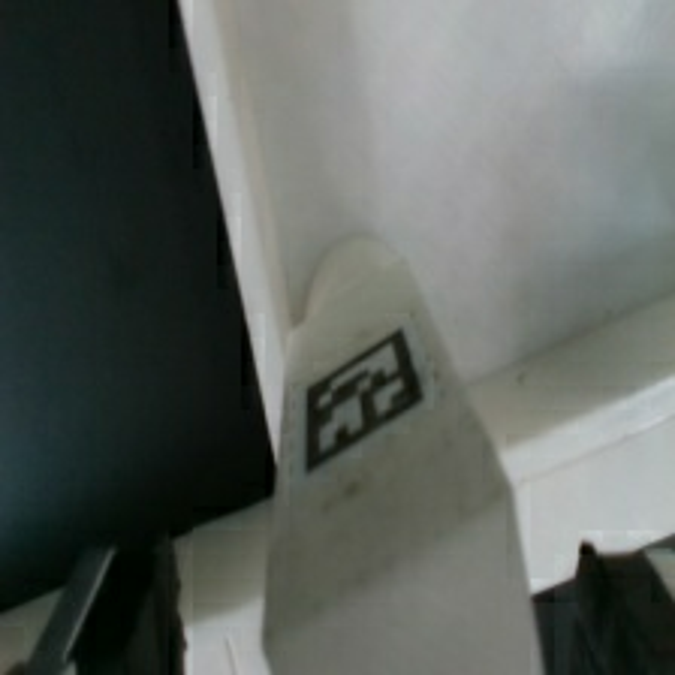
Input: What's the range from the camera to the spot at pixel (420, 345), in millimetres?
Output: The depth is 87 mm.
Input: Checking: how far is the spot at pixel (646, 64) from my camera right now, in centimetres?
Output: It's 13.2 cm away.
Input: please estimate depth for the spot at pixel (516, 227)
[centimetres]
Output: Around 13.9 cm.
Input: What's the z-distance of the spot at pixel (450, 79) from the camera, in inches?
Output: 5.2 in.
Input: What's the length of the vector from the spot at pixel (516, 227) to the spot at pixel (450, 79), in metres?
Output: Around 0.031 m.
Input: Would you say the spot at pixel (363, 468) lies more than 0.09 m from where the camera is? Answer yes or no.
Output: no
